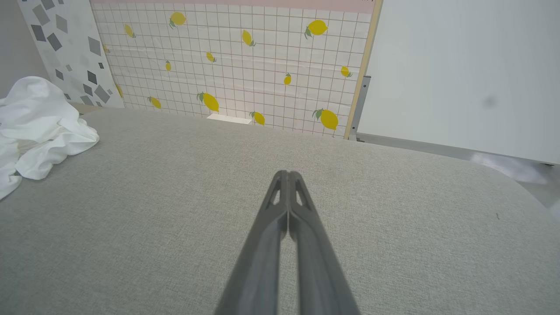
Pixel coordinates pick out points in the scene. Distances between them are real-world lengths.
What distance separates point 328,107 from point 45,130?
34.53 inches

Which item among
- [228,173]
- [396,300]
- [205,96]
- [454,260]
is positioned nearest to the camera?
[396,300]

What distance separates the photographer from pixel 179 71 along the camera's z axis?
1.039 meters

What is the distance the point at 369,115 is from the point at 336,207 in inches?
35.84

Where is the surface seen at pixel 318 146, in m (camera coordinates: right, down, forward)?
(0.079, -0.020, 0.449)

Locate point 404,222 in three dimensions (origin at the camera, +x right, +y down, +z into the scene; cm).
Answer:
(16.7, 8.9, 28.8)

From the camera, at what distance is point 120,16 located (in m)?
0.959

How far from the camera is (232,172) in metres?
0.357

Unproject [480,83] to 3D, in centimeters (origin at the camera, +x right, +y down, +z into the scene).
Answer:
(85.7, -31.3, 89.4)

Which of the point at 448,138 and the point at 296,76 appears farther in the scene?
the point at 448,138

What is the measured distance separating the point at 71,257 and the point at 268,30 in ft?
2.927

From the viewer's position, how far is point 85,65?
3.741ft

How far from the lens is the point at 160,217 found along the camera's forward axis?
0.280 metres

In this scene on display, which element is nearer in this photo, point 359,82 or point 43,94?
point 43,94

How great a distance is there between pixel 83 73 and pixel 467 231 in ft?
5.651

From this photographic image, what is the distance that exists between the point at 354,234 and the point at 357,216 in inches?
1.22

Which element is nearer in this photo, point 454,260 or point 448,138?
point 454,260

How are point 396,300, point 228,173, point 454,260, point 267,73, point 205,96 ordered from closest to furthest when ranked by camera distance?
point 396,300
point 454,260
point 228,173
point 267,73
point 205,96

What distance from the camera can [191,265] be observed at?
9.20 inches

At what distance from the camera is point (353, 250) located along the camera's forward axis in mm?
251

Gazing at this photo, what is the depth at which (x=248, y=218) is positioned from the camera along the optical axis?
0.929ft

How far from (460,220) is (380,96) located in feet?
2.773

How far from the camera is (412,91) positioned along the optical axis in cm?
97.9
